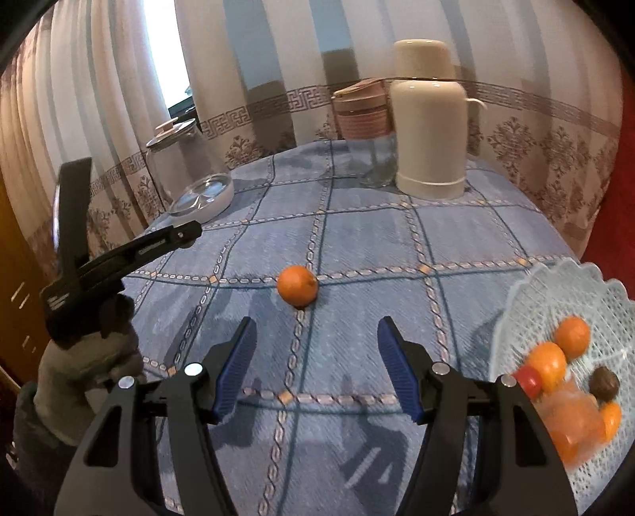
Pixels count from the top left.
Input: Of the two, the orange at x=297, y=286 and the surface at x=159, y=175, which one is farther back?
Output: The surface at x=159, y=175
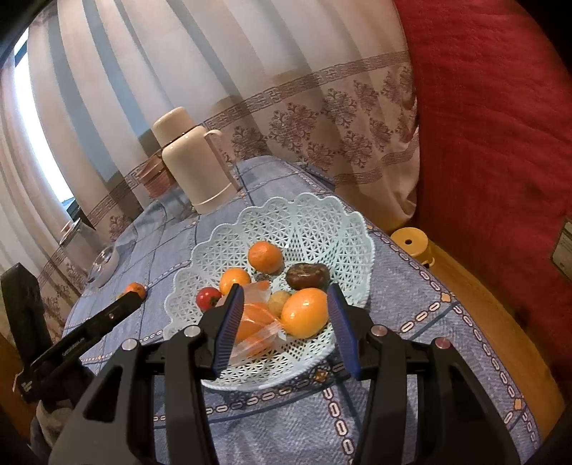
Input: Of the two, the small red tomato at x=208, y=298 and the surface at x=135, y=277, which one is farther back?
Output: The surface at x=135, y=277
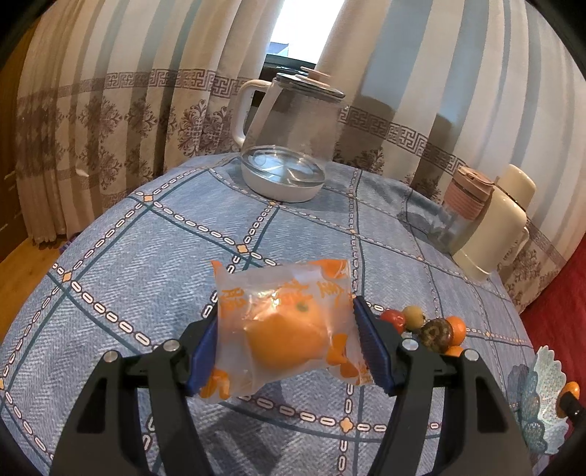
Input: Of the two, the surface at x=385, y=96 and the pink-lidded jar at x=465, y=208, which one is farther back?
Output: The surface at x=385, y=96
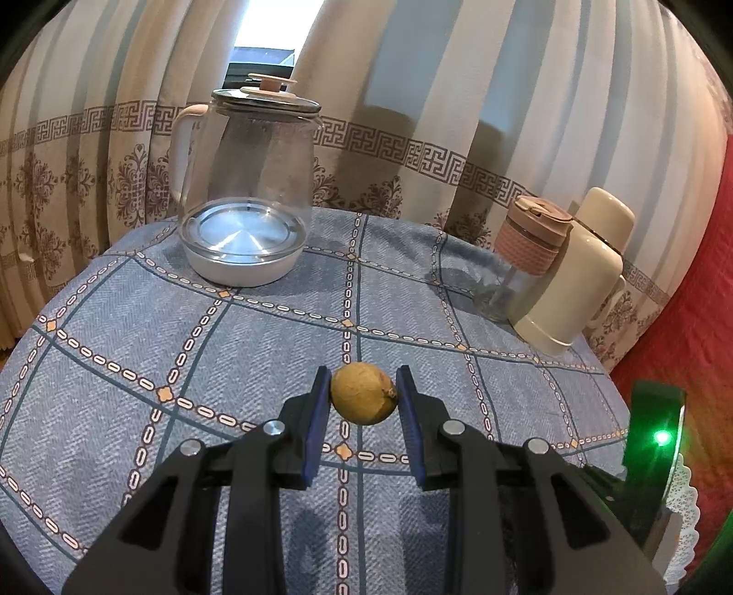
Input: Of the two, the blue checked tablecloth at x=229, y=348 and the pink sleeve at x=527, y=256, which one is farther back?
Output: The pink sleeve
